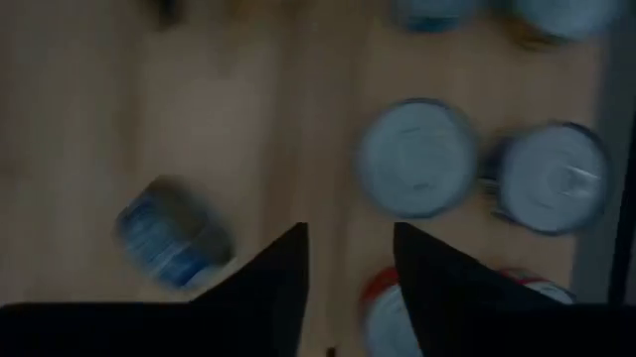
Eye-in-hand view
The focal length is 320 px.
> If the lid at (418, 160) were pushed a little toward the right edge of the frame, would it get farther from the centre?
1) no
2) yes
2
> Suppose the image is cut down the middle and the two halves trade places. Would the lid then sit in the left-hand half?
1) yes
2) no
1
